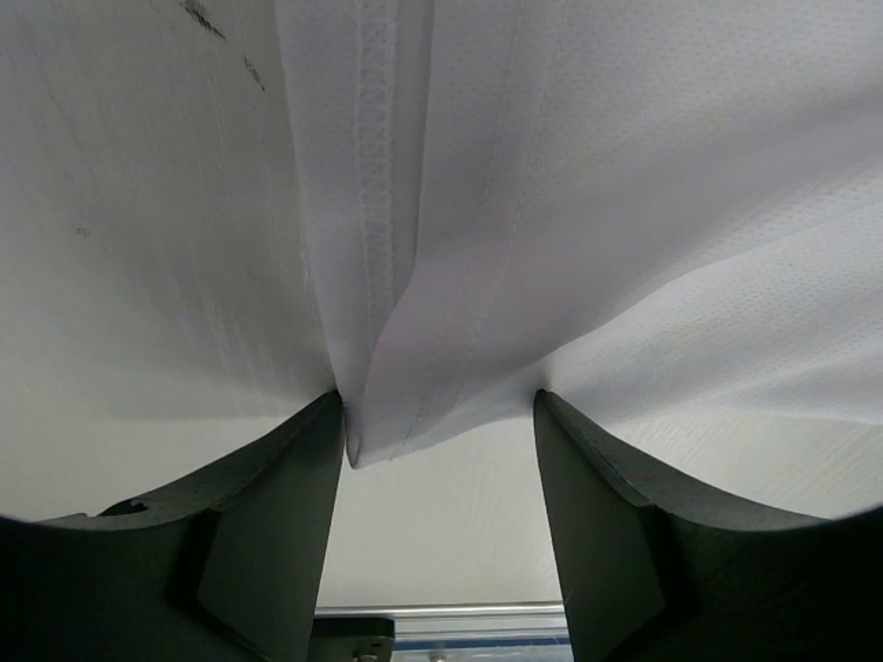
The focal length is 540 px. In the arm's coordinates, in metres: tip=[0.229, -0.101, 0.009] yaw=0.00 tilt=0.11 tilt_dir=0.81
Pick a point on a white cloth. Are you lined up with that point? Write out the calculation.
White cloth: pixel (645, 192)
Where the gripper would land: (439, 401)
Gap right in the picture: about 0.039 m
Gap up in the picture: about 0.066 m
Picture right, in the arm's axes = (cos(yaw), sin(yaw)) = (cos(0.00), sin(0.00)) = (1.000, 0.000)
Picture up, in the arm's axes = (-sin(yaw), cos(yaw)) = (0.000, 1.000)
Move = gap right * picture right + gap up * picture up = 0.039 * (1.000, 0.000) + 0.066 * (0.000, 1.000) = (0.039, 0.066) m
Goal = tip + move = (0.229, -0.101) + (0.039, 0.066) = (0.268, -0.035) m
Distance to move = sqrt(0.039^2 + 0.066^2) = 0.077 m
Lined up (within 0.02 m)? 0.077 >= 0.02, so no
